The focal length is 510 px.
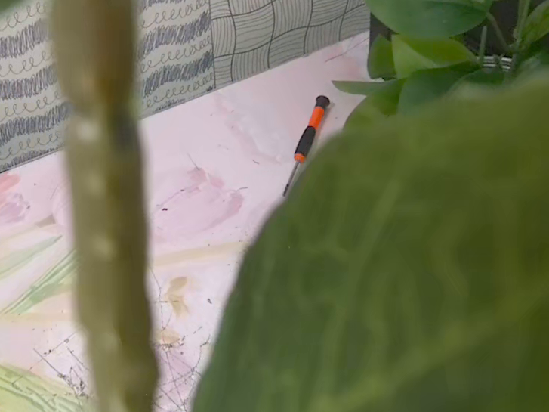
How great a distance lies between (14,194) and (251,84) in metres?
0.32

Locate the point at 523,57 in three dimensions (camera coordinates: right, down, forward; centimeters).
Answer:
(11.8, -7.0, 28.4)

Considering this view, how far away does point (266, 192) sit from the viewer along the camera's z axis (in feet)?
1.75

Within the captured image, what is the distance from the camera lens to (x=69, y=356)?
41.5 centimetres

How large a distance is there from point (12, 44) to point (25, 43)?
0.01 m

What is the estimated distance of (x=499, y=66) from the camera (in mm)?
279

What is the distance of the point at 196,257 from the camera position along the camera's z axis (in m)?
0.48

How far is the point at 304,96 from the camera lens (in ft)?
2.08

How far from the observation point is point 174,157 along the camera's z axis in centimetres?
56.8

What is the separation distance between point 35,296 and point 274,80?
0.38 metres

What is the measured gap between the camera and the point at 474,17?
26.4 centimetres

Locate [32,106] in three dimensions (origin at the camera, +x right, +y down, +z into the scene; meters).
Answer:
(-0.304, -0.116, 0.583)

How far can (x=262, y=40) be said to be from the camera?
71.1 cm

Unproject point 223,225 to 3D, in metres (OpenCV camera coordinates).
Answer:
(-0.054, 0.017, 0.508)

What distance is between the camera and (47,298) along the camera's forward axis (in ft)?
1.48
